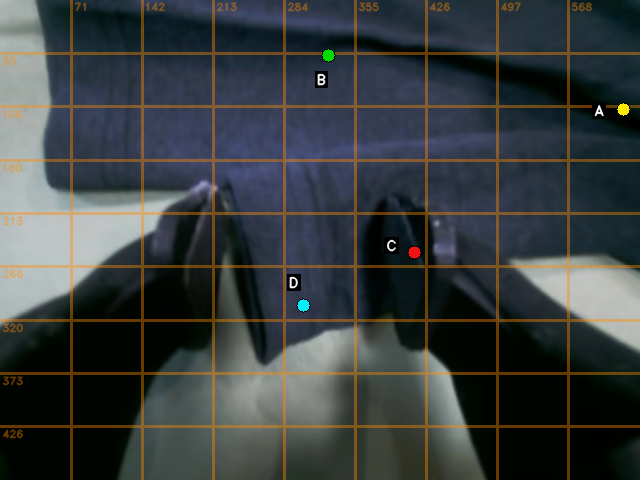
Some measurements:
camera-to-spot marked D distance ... 0.101 metres
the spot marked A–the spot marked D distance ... 0.148 metres
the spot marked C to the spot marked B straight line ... 0.086 metres
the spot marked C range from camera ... 0.081 metres
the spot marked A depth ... 0.145 metres
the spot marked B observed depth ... 0.130 metres
